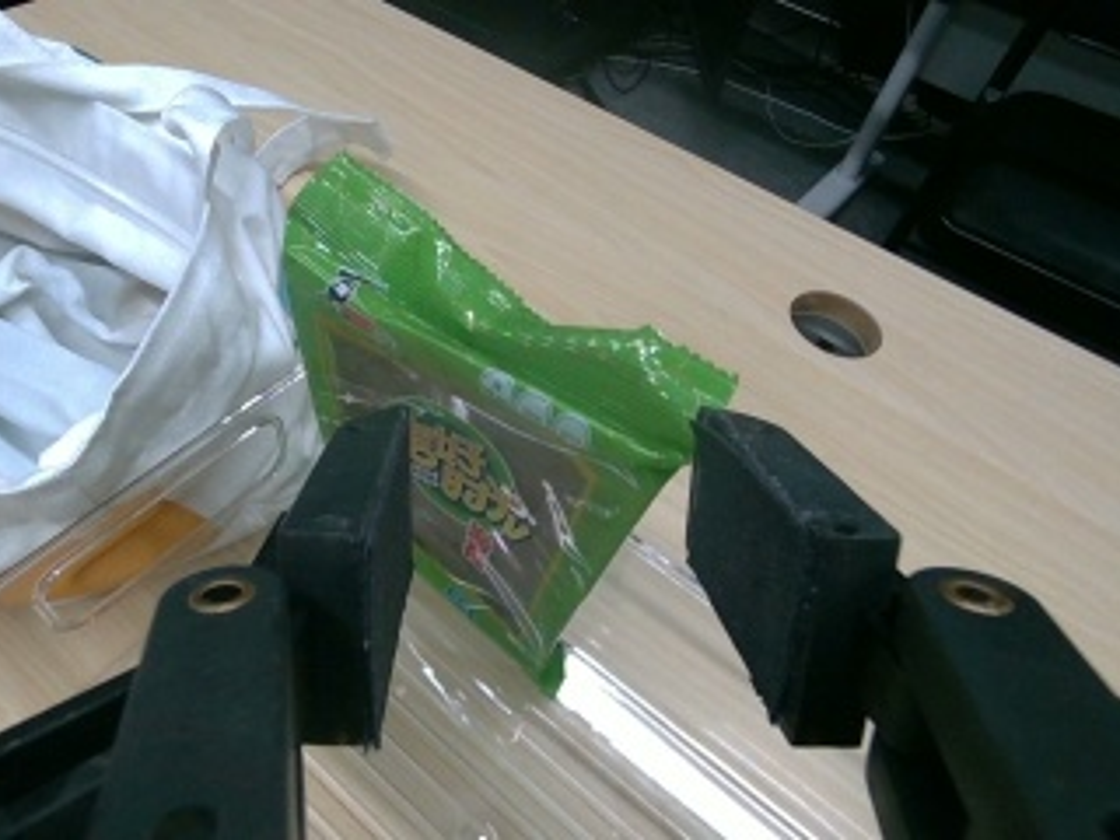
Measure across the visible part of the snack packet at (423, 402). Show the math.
Physical span: about 10.2 cm
Edges: (299, 328), (632, 528)
Span in the image = sqrt((632 - 299)^2 + (528 - 328)^2) = 388 px
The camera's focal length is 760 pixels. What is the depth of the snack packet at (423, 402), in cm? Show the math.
Depth = focal length * physical span / span in the image = 760 * 10.2 / 388 = 20.0 cm
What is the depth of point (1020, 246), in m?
0.831
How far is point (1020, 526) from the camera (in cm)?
33.2
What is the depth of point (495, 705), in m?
0.261
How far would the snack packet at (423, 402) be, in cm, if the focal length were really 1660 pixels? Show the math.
Depth = focal length * physical span / span in the image = 1660 * 10.2 / 388 = 43.6 cm
